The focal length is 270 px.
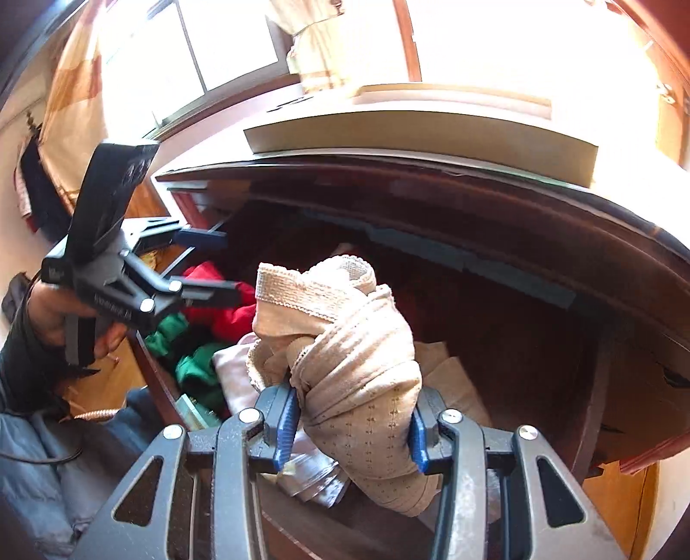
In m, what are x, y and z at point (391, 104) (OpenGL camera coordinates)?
(0.060, 0.268, -0.294)

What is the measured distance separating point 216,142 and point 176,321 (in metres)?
0.36

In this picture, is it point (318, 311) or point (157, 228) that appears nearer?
point (318, 311)

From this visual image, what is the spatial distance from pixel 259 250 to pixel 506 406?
34.8 cm

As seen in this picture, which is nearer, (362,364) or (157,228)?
(362,364)

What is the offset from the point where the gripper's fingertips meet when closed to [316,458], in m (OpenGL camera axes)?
(-0.022, -0.072, -0.025)

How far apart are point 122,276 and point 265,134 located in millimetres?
172

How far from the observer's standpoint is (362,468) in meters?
0.08

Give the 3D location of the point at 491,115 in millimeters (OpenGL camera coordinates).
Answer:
(81, 103, -107)

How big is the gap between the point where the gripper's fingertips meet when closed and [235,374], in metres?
0.11

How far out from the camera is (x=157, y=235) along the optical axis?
0.18 m

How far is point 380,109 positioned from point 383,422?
0.17 m

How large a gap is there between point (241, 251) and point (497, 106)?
0.40 m

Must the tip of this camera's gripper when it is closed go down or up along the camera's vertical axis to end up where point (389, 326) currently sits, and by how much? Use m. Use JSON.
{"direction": "up", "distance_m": 0.027}

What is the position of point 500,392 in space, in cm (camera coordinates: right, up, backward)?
(12.8, -8.0, -18.6)

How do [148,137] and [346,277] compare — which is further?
[148,137]

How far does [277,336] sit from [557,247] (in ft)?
0.48

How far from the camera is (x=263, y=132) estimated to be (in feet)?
0.66

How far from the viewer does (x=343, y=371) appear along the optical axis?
0.08 meters

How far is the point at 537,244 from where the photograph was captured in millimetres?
117

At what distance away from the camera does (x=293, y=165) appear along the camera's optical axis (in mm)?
187

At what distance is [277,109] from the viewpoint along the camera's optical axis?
525 millimetres

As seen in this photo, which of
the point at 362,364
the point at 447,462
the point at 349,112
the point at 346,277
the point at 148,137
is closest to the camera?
the point at 447,462

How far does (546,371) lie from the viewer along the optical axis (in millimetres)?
184

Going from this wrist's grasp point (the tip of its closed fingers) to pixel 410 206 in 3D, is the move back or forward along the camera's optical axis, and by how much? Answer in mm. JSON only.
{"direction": "forward", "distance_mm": 28}

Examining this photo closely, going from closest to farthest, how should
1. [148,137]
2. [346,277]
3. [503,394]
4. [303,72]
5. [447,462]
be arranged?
[447,462] < [346,277] < [503,394] < [303,72] < [148,137]

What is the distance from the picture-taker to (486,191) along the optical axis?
0.12 meters
